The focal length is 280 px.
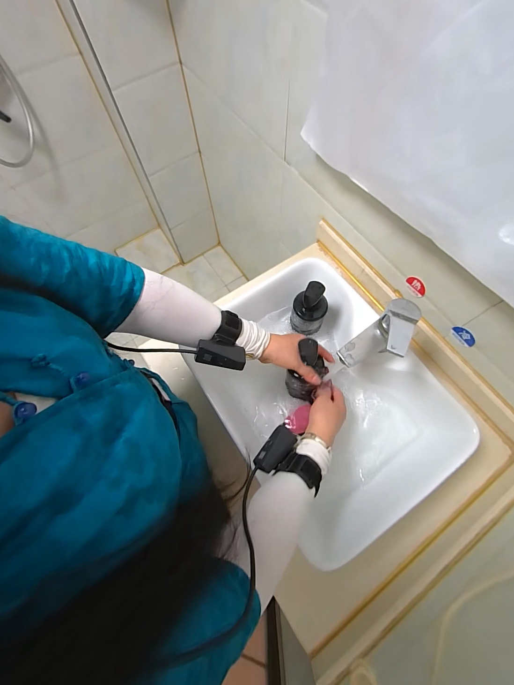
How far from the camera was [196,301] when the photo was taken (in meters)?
0.395

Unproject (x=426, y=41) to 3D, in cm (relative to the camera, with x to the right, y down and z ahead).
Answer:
(19.4, -34.5, 32.0)

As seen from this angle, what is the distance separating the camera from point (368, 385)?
1.960 feet

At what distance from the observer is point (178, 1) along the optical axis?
0.742 meters

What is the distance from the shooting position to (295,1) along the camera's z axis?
0.477m

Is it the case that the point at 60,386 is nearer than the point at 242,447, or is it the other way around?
the point at 60,386

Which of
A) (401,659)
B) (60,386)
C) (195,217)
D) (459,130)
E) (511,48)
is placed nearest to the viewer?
(60,386)

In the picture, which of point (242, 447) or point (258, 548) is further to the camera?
point (242, 447)

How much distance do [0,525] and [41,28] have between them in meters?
1.380

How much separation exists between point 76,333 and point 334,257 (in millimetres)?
673

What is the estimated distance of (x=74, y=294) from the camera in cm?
27.8

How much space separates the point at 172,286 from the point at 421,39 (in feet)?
1.356

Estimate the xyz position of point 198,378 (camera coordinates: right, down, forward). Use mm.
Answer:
(-111, 69, 531)

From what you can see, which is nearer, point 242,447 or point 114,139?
point 242,447

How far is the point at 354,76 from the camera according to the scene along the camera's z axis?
1.399ft

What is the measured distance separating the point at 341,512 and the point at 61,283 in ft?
1.782

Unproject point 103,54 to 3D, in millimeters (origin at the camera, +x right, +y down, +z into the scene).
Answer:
(-447, -837, 813)

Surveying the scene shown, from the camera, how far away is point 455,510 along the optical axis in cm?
55.1

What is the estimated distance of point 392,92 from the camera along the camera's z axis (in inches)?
14.65

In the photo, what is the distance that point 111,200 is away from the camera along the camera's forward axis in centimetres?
136.2

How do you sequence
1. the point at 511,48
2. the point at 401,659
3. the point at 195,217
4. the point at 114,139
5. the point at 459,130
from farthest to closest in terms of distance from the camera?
the point at 195,217 > the point at 114,139 > the point at 401,659 > the point at 459,130 > the point at 511,48

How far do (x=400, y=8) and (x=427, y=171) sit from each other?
0.179m

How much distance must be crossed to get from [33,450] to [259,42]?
2.820ft
